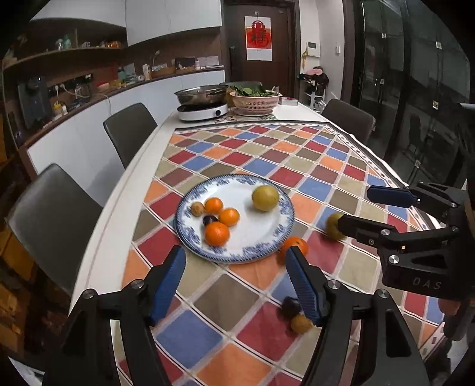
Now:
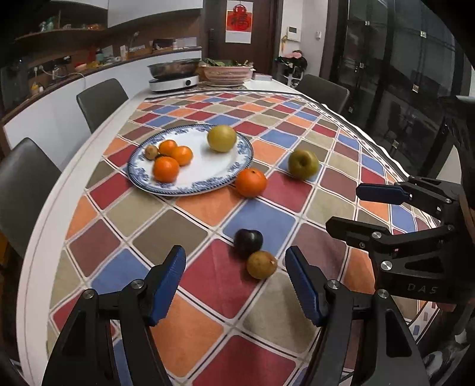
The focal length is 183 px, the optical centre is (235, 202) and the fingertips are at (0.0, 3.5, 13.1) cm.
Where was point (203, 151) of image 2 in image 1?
[248, 209]
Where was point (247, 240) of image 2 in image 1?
[292, 305]
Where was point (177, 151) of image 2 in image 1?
[225, 215]
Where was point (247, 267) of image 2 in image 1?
[291, 324]
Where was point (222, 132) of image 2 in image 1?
[266, 194]
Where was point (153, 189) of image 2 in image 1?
[207, 255]
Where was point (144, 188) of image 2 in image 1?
[198, 252]
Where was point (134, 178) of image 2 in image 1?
[186, 240]
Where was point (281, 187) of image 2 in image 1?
[319, 249]
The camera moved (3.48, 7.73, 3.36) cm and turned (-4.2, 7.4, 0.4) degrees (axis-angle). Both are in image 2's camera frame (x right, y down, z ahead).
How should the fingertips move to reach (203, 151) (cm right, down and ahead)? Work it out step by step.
Same point in image 1: (248, 209)
Lens distortion: small
Without the rotation = (248, 209) rotated by (4.2, -7.4, -0.4) degrees = (224, 196)
Parallax in y = 196 − 151 = 45 px
Pixels from centre = 196 − 202 = -6 px
Depth = (focal length × move down − pixels from centre × move ahead) / parallax = (183 × 7.73 − (-6) × 3.36) / 45 = (1414.59 − (-20.16)) / 45 = 1434.75 / 45 = 31.9 cm
Right of the camera ≈ -5.7 cm
Down from the camera ≈ -9.1 cm
From the fingertips = (right, down, depth) − fingertips = (-5.7, -9.1, 31.9) − (0.0, 3.5, 13.1) = (-5.7, -12.6, 18.8) cm
Would closing now pinch that exact spot? no
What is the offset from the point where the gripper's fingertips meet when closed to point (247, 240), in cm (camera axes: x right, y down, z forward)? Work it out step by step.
Same point in image 1: (292, 305)
Lens distortion: too large to triangulate
Depth by eye ≈ 17.2 cm
Right of the camera = (x − centre x) × depth / focal length = (247 − 235) × 17.2 / 183 = 1.1 cm
Down from the camera = (y − centre y) × depth / focal length = (240 − 202) × 17.2 / 183 = 3.6 cm
From the fingertips = (right, down, depth) − fingertips = (1.1, 3.6, 17.2) − (0.0, 3.5, 13.1) = (1.1, 0.1, 4.1) cm
Would closing now pinch that exact spot? no
